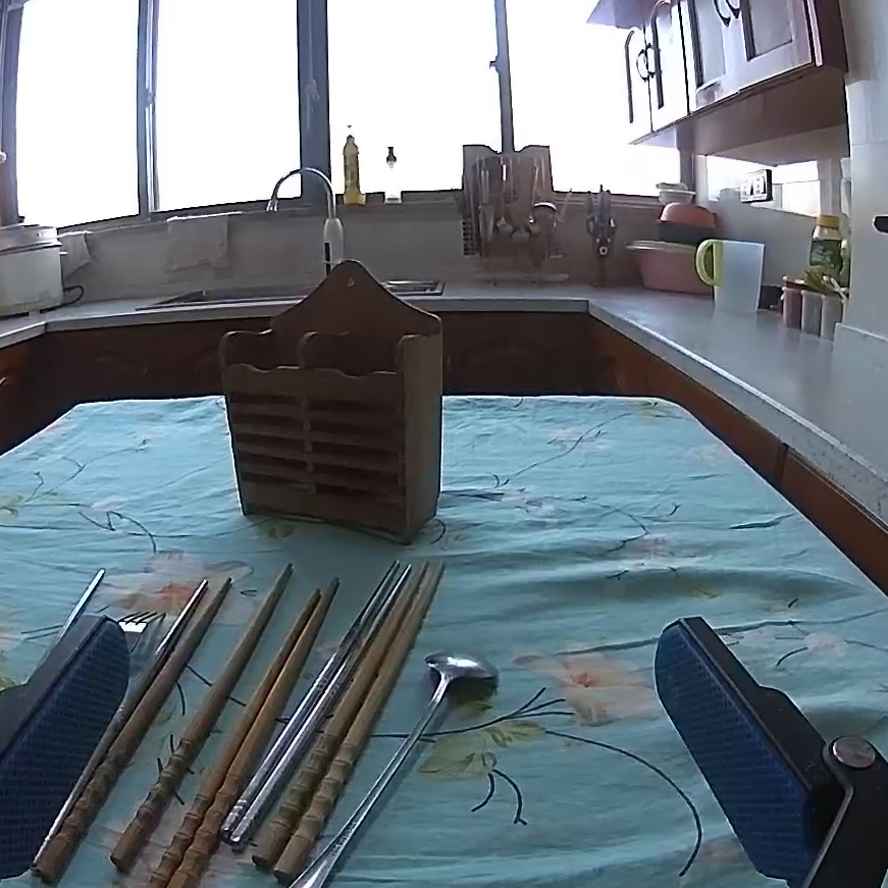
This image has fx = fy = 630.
The brown wooden utensil holder near <334, 393> measures 15.7cm across.
The range from the camera to the brown wooden utensil holder near <334, 393> is 41.3cm.
